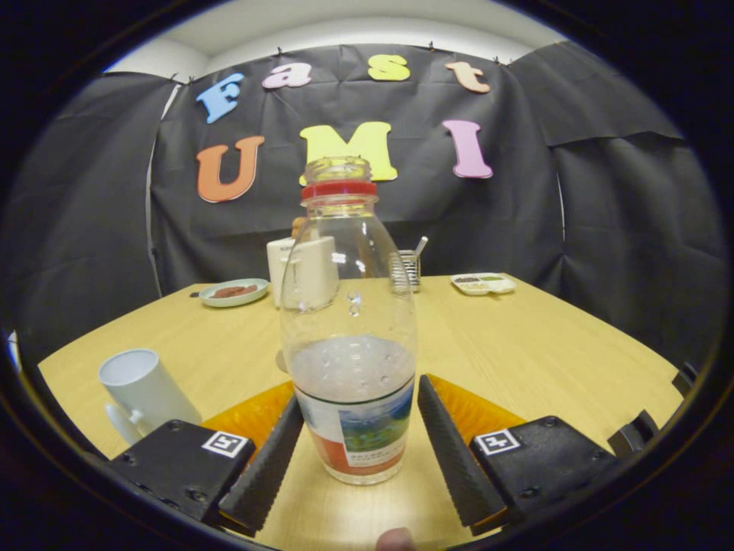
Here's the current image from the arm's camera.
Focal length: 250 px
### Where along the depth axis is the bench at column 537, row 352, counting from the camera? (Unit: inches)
Somewhere near 11.1 in.

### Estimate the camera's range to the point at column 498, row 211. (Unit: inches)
That's 31.0 in.

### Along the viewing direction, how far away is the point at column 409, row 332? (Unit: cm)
The depth is 10.8 cm.

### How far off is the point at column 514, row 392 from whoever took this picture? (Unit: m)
0.218 m, roughly.

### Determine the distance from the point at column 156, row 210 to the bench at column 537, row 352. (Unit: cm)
Roughly 145.2 cm.

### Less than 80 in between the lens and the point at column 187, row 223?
Yes

